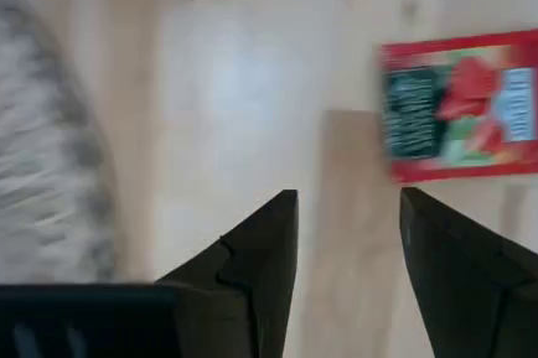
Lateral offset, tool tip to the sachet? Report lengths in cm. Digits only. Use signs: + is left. -5.8
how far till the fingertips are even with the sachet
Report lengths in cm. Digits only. 7.5
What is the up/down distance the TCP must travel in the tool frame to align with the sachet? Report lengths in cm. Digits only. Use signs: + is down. -0.9
